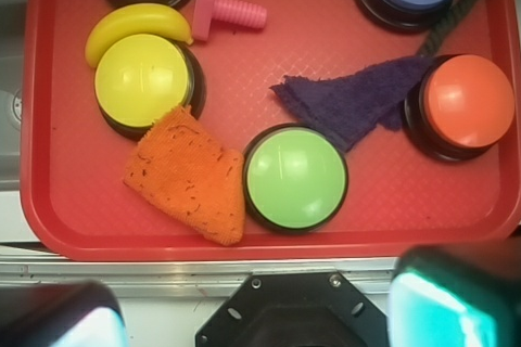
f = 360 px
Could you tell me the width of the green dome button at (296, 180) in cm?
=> 7.4 cm.
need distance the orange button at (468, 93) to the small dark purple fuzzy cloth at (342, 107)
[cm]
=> 9.3 cm.
